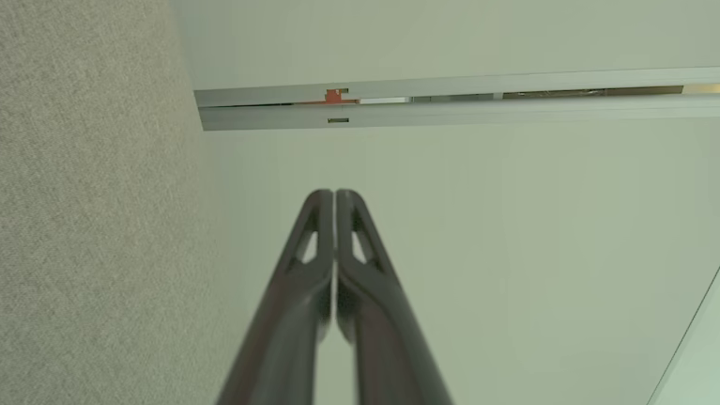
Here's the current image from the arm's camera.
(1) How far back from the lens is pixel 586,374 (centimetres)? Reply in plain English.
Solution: In this image, the depth of pixel 586,374 is roughly 112.9 centimetres.
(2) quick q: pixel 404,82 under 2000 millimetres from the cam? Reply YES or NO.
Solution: YES
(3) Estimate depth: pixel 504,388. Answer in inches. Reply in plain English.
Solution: From the viewpoint of this photo, pixel 504,388 is 45.4 inches away.
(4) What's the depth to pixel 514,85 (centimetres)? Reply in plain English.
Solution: The estimated depth of pixel 514,85 from the camera is 71.5 centimetres.
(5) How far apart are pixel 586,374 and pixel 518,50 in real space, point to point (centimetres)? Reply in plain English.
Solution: The actual distance between pixel 586,374 and pixel 518,50 is close to 82.4 centimetres.
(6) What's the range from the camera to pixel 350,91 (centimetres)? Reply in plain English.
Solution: Measured from the camera, pixel 350,91 is 71.6 centimetres away.
